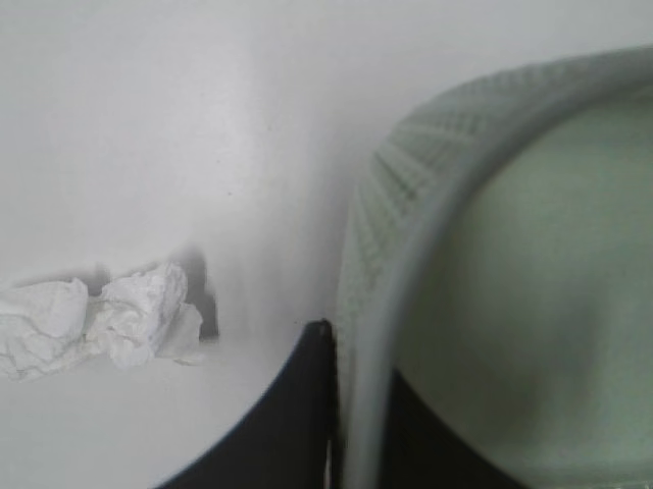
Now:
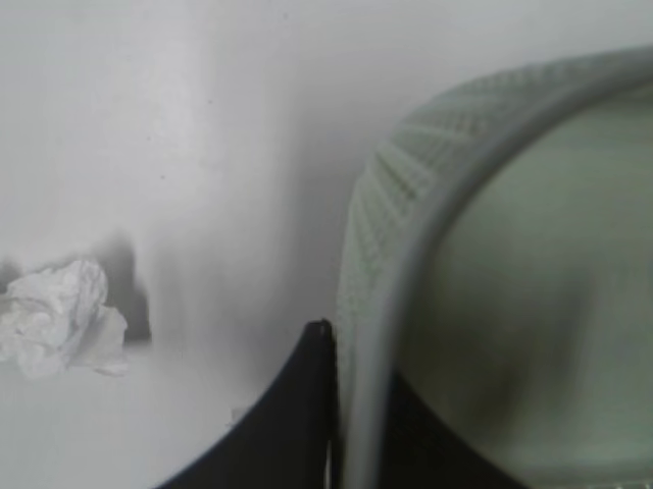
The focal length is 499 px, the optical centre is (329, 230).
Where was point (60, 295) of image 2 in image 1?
[149, 294]
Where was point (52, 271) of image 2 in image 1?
[141, 274]
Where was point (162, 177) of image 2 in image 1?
[229, 193]
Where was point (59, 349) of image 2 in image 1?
[150, 339]
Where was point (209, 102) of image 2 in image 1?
[268, 128]
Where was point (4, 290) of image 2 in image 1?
[99, 293]
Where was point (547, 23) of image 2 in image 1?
[560, 48]
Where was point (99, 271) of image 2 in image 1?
[181, 272]
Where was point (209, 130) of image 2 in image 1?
[268, 152]
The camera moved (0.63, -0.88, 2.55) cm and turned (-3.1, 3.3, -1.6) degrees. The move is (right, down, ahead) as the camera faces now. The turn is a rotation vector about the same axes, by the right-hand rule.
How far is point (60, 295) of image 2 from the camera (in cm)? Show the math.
Match in image 1: (149, 294)
Lens distortion: small
With the camera's turn undone = (149, 294) rotated by (3.1, -3.3, 1.6) degrees = (115, 262)
Shift in x = 115 - 60 = 55 px
Pixels from centre = 115 - 329 = -214 px
Depth = (focal length * move right - pixels from centre * move ahead) / shift = (499 * 0.63 - (-214) * 2.55) / 55 = (314.37 - (-545.7)) / 55 = 860.07 / 55 = 15.6 cm
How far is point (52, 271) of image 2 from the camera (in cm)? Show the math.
Match in image 1: (141, 274)
Lens distortion: small
With the camera's turn undone = (141, 274) rotated by (3.1, -3.3, 1.6) degrees = (107, 242)
Shift in x = 107 - 52 = 55 px
Pixels from centre = 107 - 329 = -222 px
Depth = (focal length * move right - pixels from centre * move ahead) / shift = (499 * 0.63 - (-222) * 2.55) / 55 = (314.37 - (-566.1)) / 55 = 880.47 / 55 = 16.0 cm
